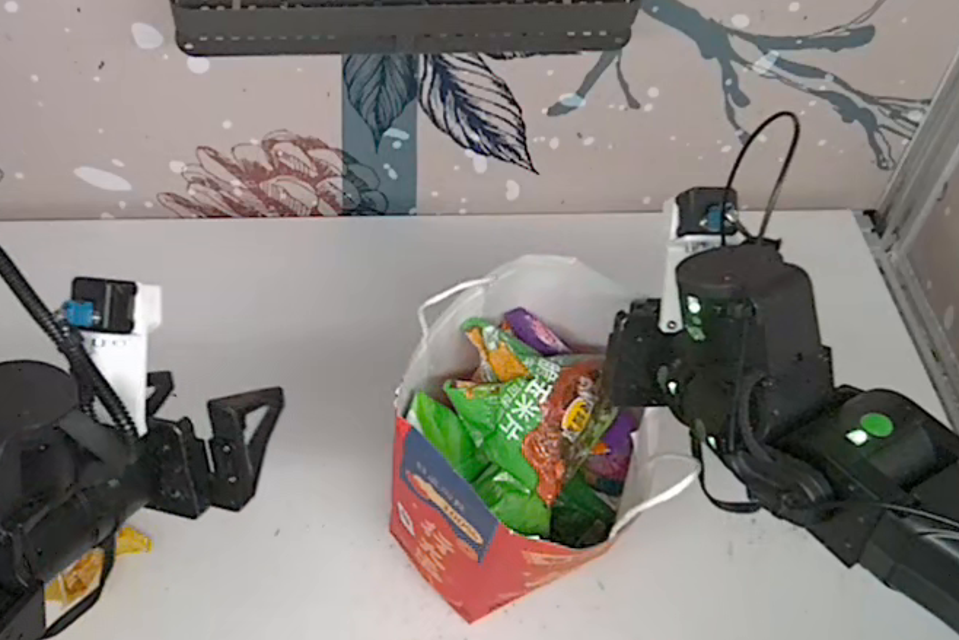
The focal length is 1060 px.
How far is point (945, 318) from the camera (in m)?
1.181
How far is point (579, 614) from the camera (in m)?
0.929
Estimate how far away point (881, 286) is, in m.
1.183
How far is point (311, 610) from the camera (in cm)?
95.6
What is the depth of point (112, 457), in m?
0.607
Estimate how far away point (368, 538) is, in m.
0.966
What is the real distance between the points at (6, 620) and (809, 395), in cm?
43.4
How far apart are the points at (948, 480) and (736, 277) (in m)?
0.141
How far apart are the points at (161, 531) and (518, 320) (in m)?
0.388
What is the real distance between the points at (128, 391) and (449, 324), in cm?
26.8
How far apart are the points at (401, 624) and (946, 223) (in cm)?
78.9
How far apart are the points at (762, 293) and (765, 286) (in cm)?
0.6
